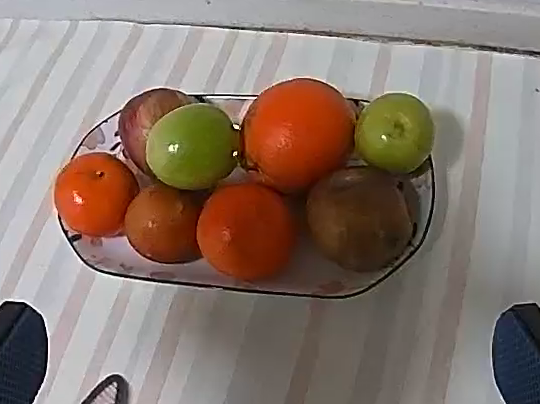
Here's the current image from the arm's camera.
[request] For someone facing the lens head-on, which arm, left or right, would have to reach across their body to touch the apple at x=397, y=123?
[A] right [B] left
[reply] [A]
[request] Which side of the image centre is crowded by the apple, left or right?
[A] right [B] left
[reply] [A]
